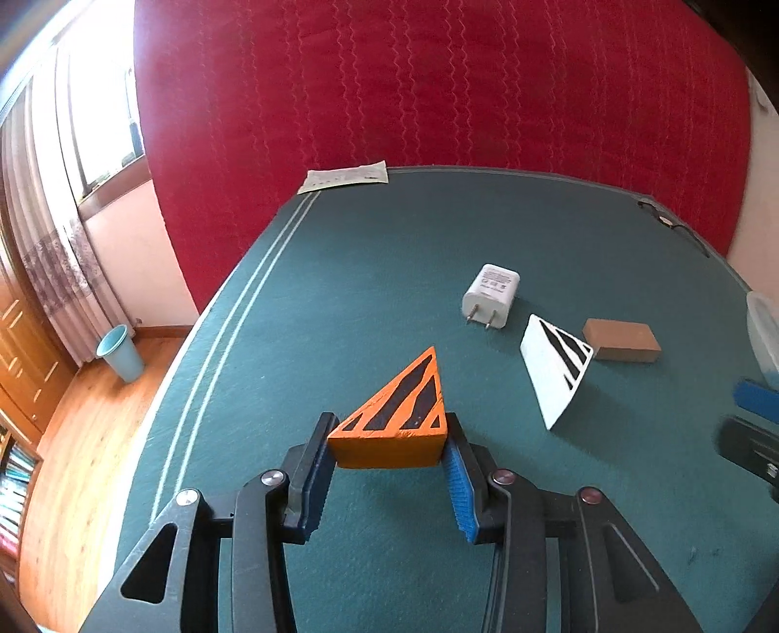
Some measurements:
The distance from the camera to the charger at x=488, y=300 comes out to 17.7cm.
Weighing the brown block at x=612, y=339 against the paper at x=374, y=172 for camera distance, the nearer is the brown block.
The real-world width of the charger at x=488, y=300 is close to 2.9cm.
